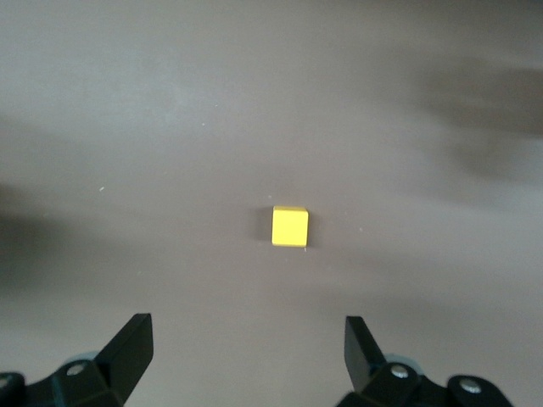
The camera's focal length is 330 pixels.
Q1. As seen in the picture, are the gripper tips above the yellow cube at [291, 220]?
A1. no

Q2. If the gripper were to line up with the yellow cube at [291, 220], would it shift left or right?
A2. right

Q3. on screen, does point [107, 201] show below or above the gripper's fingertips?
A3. above

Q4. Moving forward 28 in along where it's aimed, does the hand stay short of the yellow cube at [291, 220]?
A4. no

